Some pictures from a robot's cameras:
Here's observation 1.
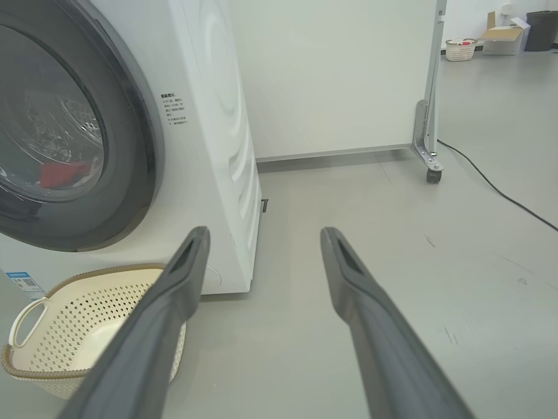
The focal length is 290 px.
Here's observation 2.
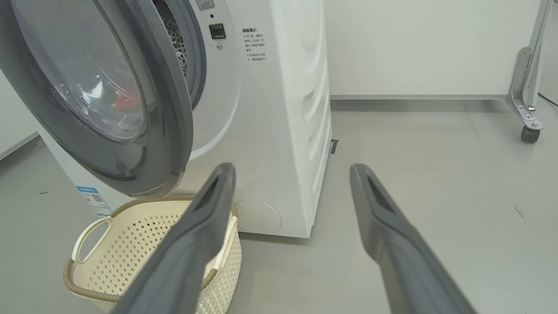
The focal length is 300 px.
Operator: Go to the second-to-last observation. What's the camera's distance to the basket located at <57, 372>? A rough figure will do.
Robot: 38 cm.
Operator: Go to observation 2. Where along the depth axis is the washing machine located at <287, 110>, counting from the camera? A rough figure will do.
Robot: 46 cm.
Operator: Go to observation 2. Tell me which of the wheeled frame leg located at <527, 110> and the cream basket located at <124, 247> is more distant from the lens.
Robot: The wheeled frame leg.
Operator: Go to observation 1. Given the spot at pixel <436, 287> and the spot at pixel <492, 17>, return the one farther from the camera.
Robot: The spot at pixel <492, 17>.
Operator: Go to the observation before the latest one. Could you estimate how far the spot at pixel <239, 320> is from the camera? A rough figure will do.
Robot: 60 cm.
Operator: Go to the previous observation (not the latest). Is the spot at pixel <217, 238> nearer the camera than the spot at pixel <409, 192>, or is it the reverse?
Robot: The spot at pixel <217, 238>.
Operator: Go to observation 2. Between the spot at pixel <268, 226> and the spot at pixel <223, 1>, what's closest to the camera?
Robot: The spot at pixel <223, 1>.
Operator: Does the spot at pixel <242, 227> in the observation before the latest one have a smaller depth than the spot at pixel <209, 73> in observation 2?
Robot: No.
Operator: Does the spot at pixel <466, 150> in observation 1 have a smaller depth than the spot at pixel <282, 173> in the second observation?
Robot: No.
